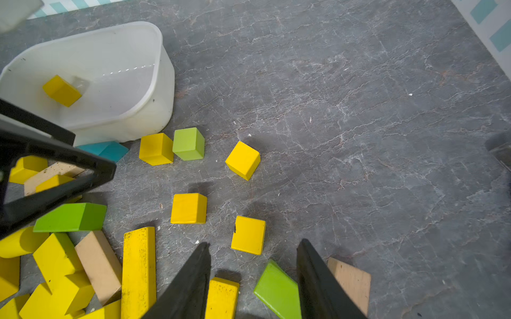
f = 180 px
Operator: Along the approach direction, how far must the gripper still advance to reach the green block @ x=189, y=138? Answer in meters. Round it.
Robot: 0.15 meters
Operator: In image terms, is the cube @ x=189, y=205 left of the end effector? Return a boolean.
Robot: True
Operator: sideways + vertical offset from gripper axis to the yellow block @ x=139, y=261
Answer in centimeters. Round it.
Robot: Left: 12 centimeters and down: 10 centimeters
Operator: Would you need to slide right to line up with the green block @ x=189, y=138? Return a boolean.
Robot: False
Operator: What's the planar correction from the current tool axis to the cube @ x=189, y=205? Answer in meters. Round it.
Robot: Left: 0.07 meters and down: 0.05 meters
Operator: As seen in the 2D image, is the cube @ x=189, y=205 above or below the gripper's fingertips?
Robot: Above
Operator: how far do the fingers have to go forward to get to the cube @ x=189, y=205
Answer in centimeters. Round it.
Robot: 9 centimeters
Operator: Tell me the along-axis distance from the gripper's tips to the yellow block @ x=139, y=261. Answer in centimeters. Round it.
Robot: 6 centimeters
